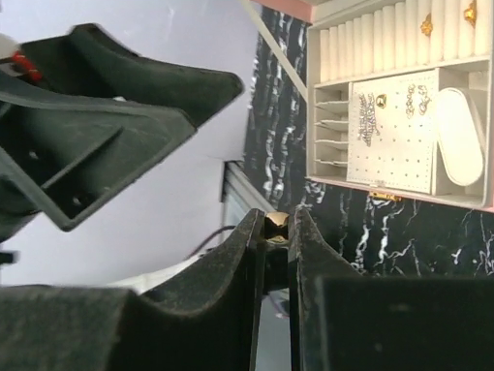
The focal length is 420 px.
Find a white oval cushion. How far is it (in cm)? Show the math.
Pixel: (461, 139)
Edges: (452, 88), (469, 184)
Size in the image = √((469 − 452)² + (184 − 88)²) = 97 px
True size ≈ 6.9 cm
Distance from the camera = focal length × true size ÷ size in the image = 420 × 6.9 ÷ 97 = 29.9 cm
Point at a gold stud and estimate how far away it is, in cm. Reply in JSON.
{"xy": [470, 14], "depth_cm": 29.6}
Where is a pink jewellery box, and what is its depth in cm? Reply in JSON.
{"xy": [432, 9], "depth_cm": 33.1}
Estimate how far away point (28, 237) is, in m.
0.759
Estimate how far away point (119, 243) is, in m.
0.847
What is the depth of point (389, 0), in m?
0.356
